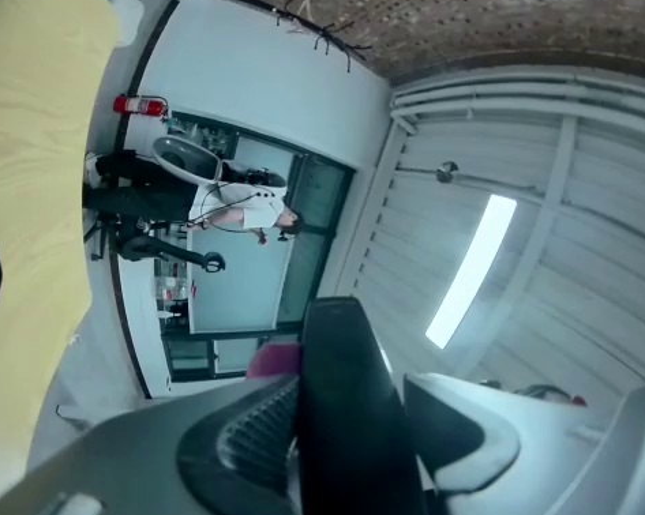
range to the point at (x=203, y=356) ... 274.8 cm
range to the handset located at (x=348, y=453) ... 6.0 cm
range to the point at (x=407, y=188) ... 230.6 cm
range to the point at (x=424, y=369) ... 174.2 cm
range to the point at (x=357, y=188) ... 265.4 cm
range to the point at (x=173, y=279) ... 211.4 cm
